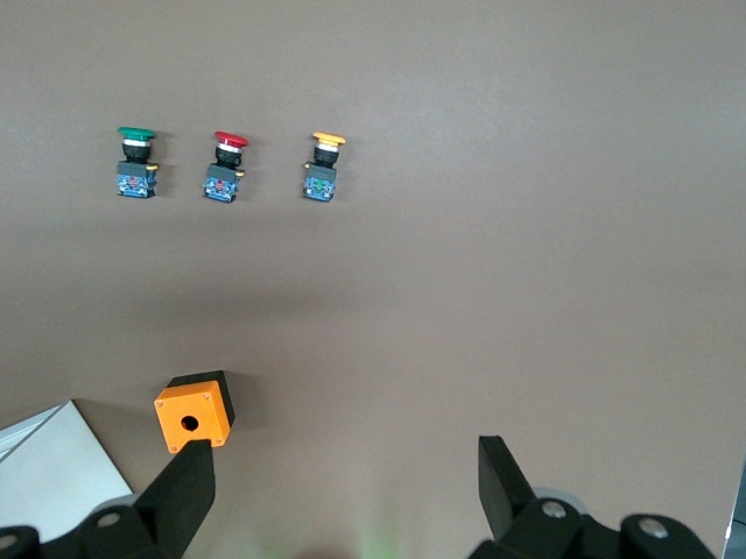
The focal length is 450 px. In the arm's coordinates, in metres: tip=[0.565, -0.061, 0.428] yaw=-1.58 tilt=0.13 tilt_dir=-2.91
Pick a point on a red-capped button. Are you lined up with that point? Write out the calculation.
Red-capped button: at (226, 139)
Going straight down, the gripper lands at: (353, 248)
Gap right in the picture ≈ -0.142 m
Gap up in the picture ≈ 0.136 m
Picture right, in the arm's axes = (cos(yaw), sin(yaw)) = (cos(-1.58), sin(-1.58)) = (-0.009, -1.000)
Picture up, in the arm's axes = (-sin(yaw), cos(yaw)) = (1.000, -0.009)
Move = gap right × picture right + gap up × picture up = -0.142 × (-0.009, -1.000) + 0.136 × (1.000, -0.009) = (0.137, 0.141) m
Target = tip + move = (0.565, -0.061) + (0.137, 0.141) = (0.702, 0.080) m
Distance to move = √(0.137² + 0.141²) = 0.197 m
Lined up (within 0.02 m)? 0.197 ≥ 0.02, so no
